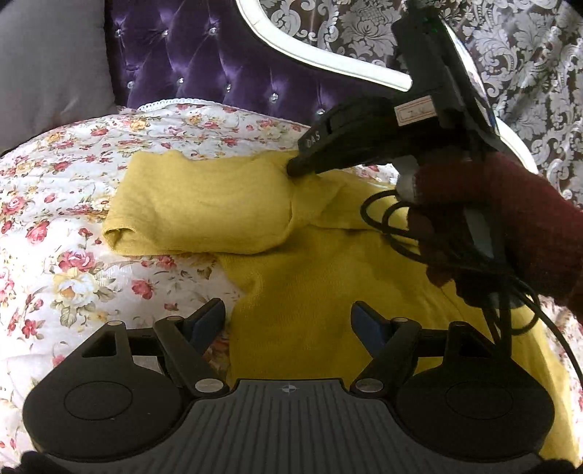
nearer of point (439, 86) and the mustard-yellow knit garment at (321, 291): point (439, 86)
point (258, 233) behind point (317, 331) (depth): 43 mm
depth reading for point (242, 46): 386 mm
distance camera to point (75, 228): 144 mm
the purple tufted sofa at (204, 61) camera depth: 389 mm
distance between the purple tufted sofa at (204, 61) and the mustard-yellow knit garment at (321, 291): 454 mm
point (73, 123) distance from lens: 262 mm
